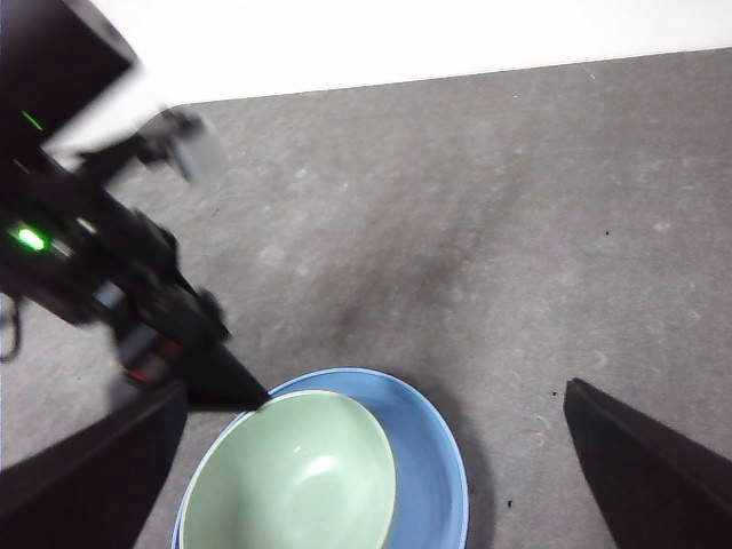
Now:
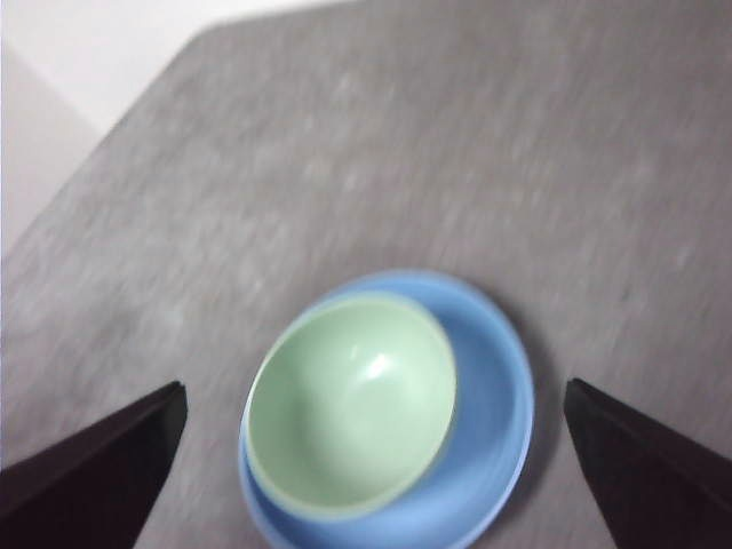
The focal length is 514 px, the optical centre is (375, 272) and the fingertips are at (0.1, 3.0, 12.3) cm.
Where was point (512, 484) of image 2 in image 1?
out of view
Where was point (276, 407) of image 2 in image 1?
[214, 507]
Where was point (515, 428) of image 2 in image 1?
[451, 530]
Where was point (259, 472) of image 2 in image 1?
out of view
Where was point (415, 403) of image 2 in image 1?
[356, 504]
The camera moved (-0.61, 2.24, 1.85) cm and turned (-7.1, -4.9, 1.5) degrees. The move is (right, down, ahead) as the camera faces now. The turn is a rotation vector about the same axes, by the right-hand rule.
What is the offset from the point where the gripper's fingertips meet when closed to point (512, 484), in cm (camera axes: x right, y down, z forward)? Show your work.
Match in image 1: out of view, so can't triangulate
Estimated depth ≈ 27.5 cm
Right of the camera = (x - centre x) × depth / focal length = (512 - 375) × 27.5 / 514 = 7.3 cm
Down from the camera = (y - centre y) × depth / focal length = (484 - 272) × 27.5 / 514 = 11.3 cm
Offset = (right, down, depth) - fingertips = (7.3, 11.3, 27.5) - (0.1, 3.0, 12.3) = (7.2, 8.3, 15.2) cm
Between the fingers? no
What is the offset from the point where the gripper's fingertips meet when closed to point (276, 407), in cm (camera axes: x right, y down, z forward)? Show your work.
Match in image 1: (214, 507)
Lens distortion: small
With the camera's turn undone = (214, 507) rotated by (7.1, 4.9, -1.5) degrees = (272, 433)
Shift in y = 433 - 407 = 26 px
Pixels from centre = 433 - 272 = 161 px
Depth = (focal length × move down - pixels from centre × move ahead) / shift = (514 × 2.24 - 161 × 1.85) / 26 = (1151.36 - 297.85) / 26 = 853.51 / 26 = 32.8 cm
Right of the camera = (x - centre x) × depth / focal length = (276 - 375) × 32.8 / 514 = -6.3 cm
Down from the camera = (y - centre y) × depth / focal length = (407 - 272) × 32.8 / 514 = 8.6 cm
Offset = (right, down, depth) - fingertips = (-6.3, 8.6, 32.8) - (0.1, 3.0, 12.3) = (-6.4, 5.6, 20.5) cm
Between the fingers? no
